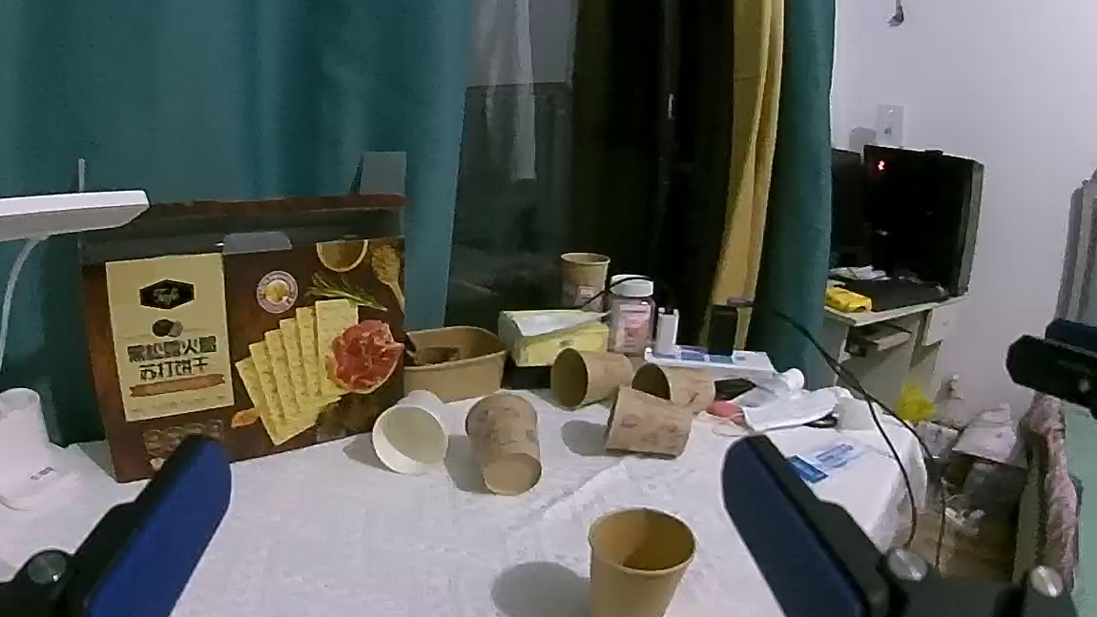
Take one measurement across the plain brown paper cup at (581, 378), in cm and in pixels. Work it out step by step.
True size ≈ 9.9 cm
Edge pixels: (550, 376), (627, 383)
Size in pixels = sqrt((627 - 550)^2 + (383 - 376)^2) = 77 px
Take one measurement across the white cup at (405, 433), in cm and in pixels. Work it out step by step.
True size ≈ 7.4 cm
Edge pixels: (372, 438), (445, 428)
Size in pixels = sqrt((445 - 372)^2 + (438 - 428)^2) = 74 px
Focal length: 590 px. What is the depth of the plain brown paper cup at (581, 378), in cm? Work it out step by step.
Depth = focal length * true size / size in pixels = 590 * 9.9 / 77 = 75.9 cm
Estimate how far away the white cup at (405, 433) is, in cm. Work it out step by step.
Depth = focal length * true size / size in pixels = 590 * 7.4 / 74 = 59.0 cm
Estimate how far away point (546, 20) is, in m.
1.534
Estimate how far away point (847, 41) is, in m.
1.891
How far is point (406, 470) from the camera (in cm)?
56.1
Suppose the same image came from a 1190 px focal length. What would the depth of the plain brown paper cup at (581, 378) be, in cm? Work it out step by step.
Depth = focal length * true size / size in pixels = 1190 * 9.9 / 77 = 153.0 cm
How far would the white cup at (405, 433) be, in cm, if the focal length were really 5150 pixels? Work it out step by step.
Depth = focal length * true size / size in pixels = 5150 * 7.4 / 74 = 515.0 cm
